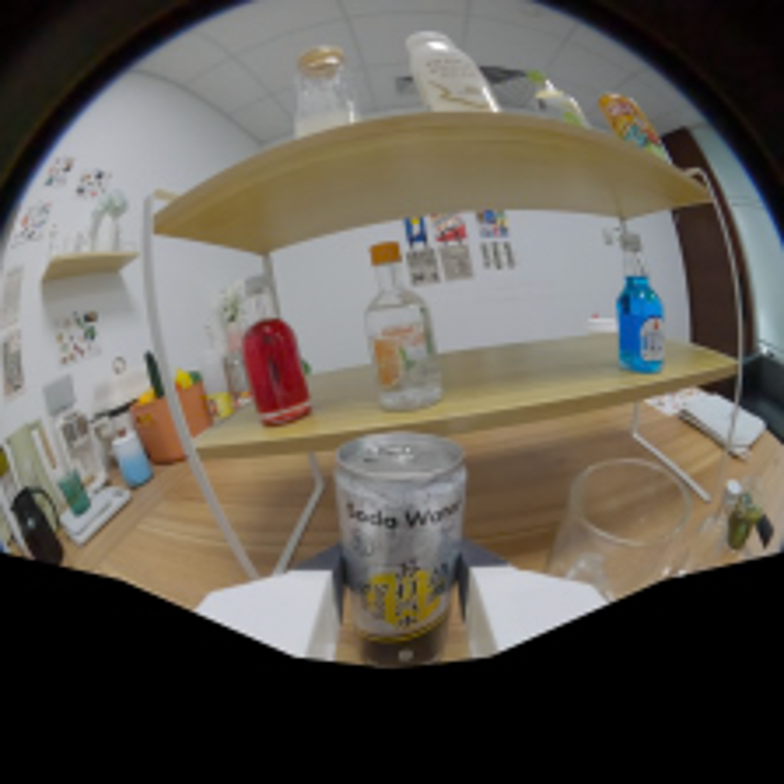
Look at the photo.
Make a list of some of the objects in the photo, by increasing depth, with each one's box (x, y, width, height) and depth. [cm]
blue liquid bottle: [616, 231, 49, 143]; 14.7 cm
clear bottle with orange cap: [364, 242, 77, 168]; 16.2 cm
two-tier wooden shelf: [154, 112, 584, 399]; 17.5 cm
red liquid bottle: [242, 276, 70, 151]; 17.7 cm
orange container: [130, 382, 84, 84]; 51.6 cm
glass jar: [224, 350, 28, 56]; 59.9 cm
white plastic bottle: [200, 326, 34, 94]; 61.1 cm

